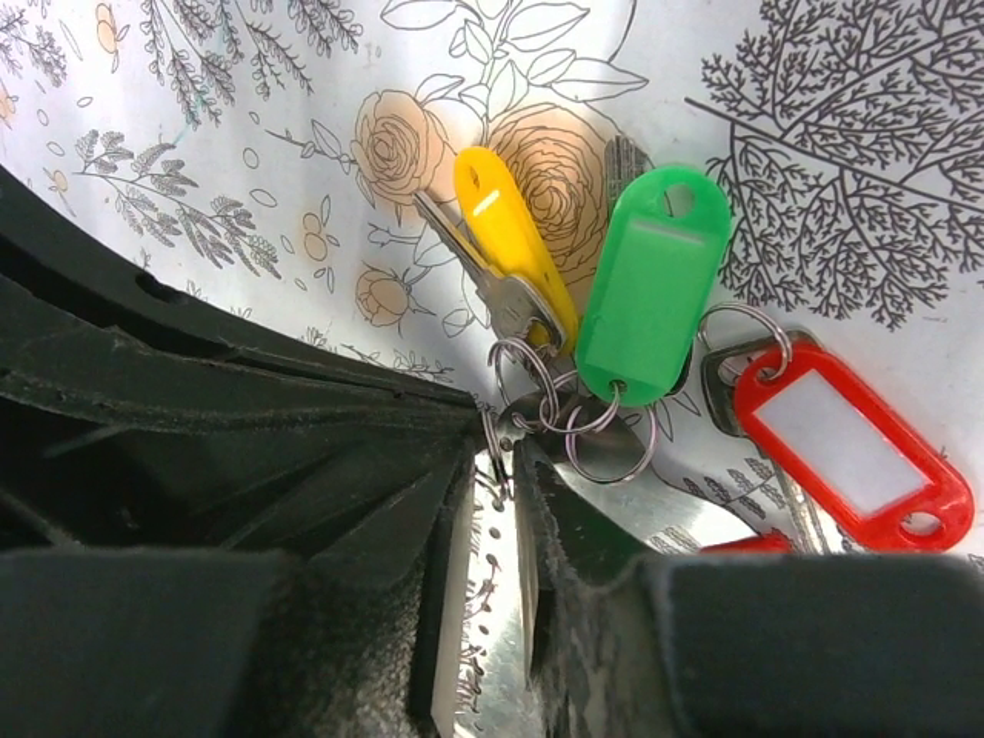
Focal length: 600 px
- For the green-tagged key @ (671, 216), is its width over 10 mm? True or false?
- True
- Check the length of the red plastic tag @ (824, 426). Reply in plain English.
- Around 48 mm, longest side.
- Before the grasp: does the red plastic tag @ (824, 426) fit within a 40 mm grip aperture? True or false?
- True
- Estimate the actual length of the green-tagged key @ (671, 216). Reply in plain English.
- Roughly 46 mm.
